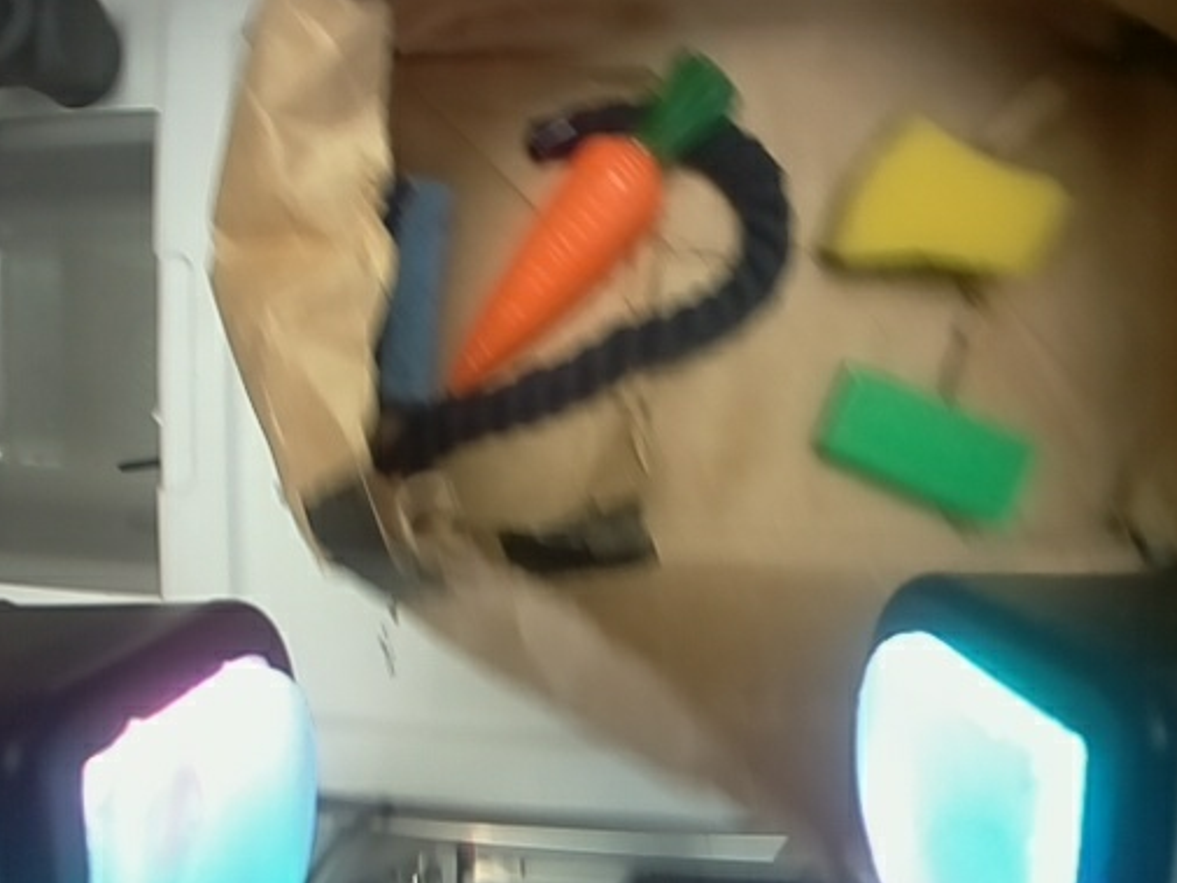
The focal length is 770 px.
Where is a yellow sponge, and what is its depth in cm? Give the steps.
Location: (945, 206)
Edge pixels: (852, 178), (1038, 265)
Apparent span = √((1038 − 852)² + (265 − 178)²) = 205 px
Actual span ≈ 5.8 cm
Distance = focal length × actual span ÷ apparent span = 770 × 5.8 ÷ 205 = 21.8 cm
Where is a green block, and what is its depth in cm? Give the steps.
Location: (921, 443)
Edge pixels: (902, 496), (947, 401)
Apparent span = √((947 − 902)² + (496 − 401)²) = 105 px
Actual span ≈ 3.2 cm
Distance = focal length × actual span ÷ apparent span = 770 × 3.2 ÷ 105 = 23.5 cm
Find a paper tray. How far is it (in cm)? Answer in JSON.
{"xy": [285, 208], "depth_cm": 15.4}
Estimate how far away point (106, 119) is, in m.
0.289
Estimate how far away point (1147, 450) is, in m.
0.236
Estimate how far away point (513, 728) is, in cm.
26.2
